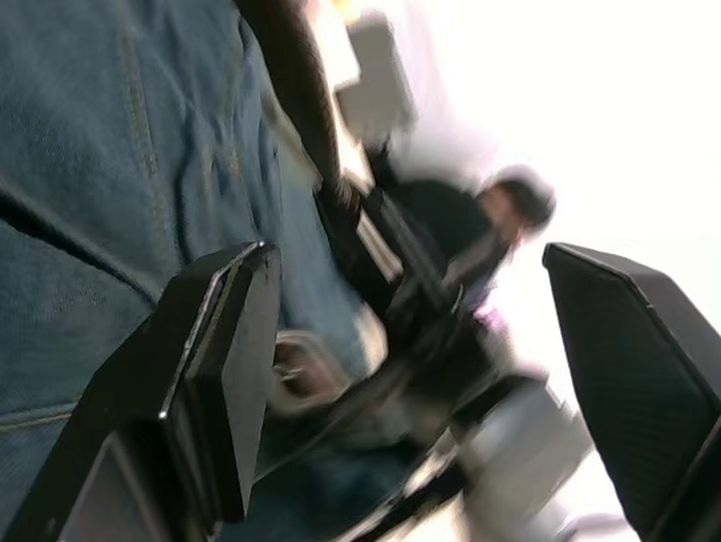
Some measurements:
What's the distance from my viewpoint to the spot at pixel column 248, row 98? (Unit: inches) 12.1 inches.
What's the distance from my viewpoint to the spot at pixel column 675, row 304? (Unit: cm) 7.0 centimetres.
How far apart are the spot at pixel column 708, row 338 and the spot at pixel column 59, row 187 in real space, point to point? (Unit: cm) 14.9 centimetres.
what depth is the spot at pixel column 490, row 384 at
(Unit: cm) 20.1 centimetres.
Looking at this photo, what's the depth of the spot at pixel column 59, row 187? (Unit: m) 0.139 metres.
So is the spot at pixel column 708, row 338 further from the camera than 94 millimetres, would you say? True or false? False.
